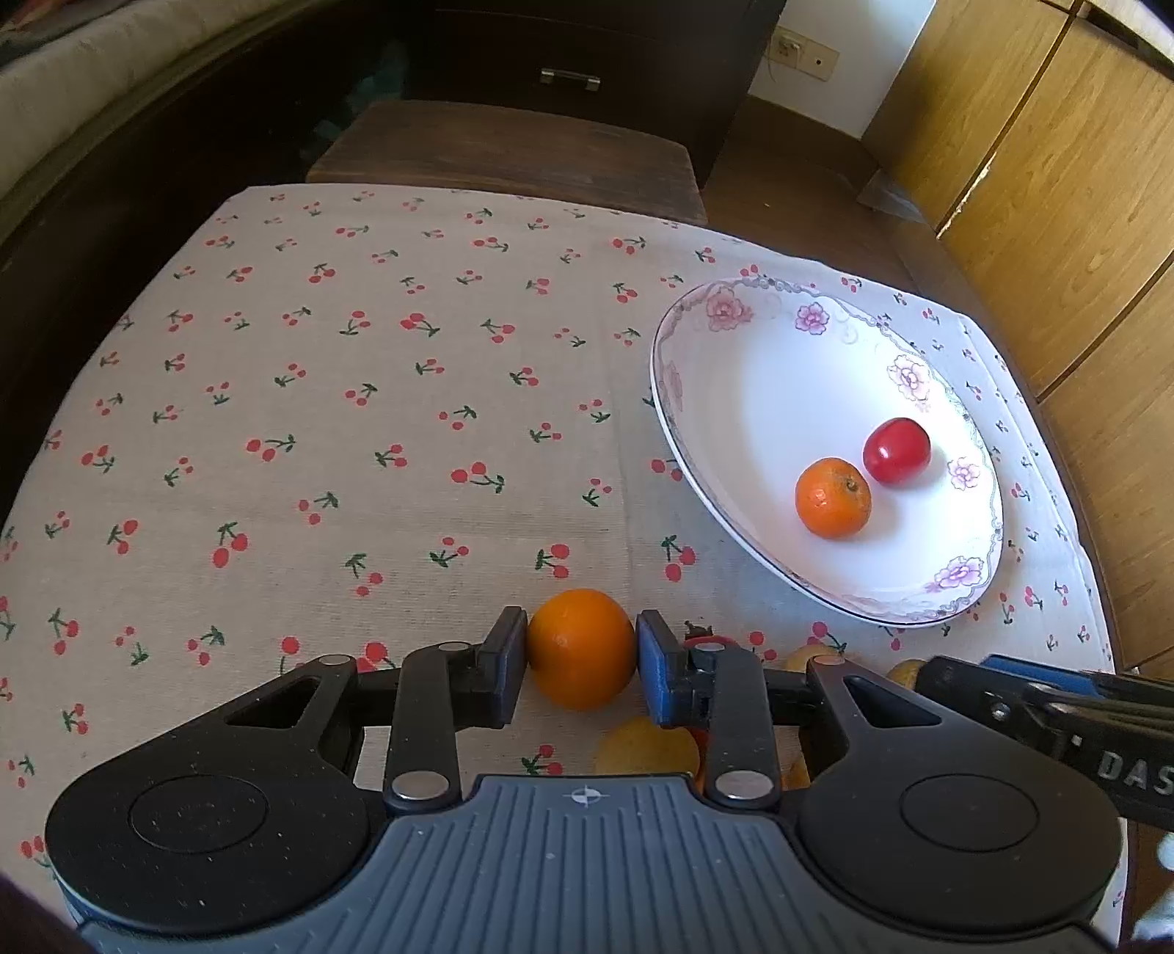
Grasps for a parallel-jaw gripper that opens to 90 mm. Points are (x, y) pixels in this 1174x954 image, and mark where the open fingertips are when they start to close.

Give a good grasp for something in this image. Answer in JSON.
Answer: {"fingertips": [[779, 462], [864, 558]]}

